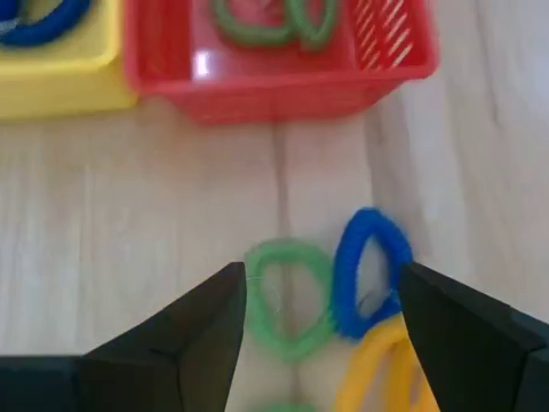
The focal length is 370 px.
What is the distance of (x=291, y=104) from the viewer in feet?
0.551

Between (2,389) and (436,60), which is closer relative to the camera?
(2,389)

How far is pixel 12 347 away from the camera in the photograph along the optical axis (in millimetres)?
168

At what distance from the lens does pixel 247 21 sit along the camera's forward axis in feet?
0.663

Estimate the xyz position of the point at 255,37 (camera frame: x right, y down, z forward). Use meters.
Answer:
(-0.010, -0.088, 0.194)

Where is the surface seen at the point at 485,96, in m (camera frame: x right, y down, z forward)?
(0.118, -0.061, 0.203)

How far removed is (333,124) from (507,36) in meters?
0.120

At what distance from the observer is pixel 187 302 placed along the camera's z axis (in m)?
0.078

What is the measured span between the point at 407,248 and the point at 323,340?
2.35 inches

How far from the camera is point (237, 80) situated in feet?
0.453

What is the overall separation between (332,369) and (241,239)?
7.4 centimetres

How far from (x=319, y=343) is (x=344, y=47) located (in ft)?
0.506

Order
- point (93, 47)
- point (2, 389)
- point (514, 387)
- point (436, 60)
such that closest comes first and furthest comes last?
point (2, 389) < point (514, 387) < point (436, 60) < point (93, 47)

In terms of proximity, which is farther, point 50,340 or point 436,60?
point 50,340

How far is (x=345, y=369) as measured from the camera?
6.69 inches

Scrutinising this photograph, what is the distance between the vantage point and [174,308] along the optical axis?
2.99 inches

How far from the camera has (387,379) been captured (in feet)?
0.523

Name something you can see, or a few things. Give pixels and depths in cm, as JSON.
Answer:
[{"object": "yellow keychain", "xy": [394, 373], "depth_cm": 15.9}, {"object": "green keychain", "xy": [287, 300], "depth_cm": 17.5}, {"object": "blue keychain", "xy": [365, 269], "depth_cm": 18.0}]
